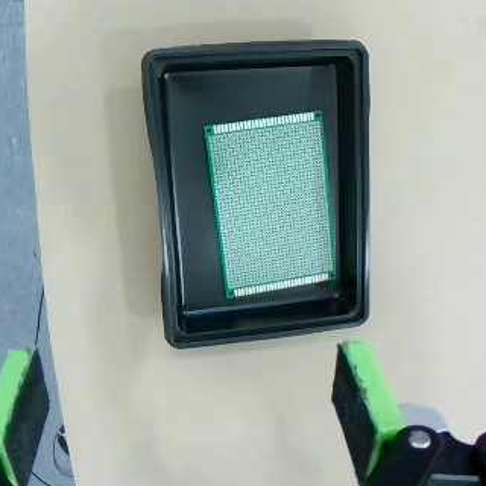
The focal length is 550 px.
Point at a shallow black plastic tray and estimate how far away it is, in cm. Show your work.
Pixel: (198, 88)
Opposite edges: (253, 42), (271, 336)
Apparent size = √((271 − 253)² + (336 − 42)²) = 295 px
Actual size ≈ 18.9 cm
Depth = focal length × actual size / apparent size = 550 × 18.9 / 295 = 35.2 cm
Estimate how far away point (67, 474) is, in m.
1.371
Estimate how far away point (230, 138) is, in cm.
35.0
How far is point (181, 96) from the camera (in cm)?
34.2
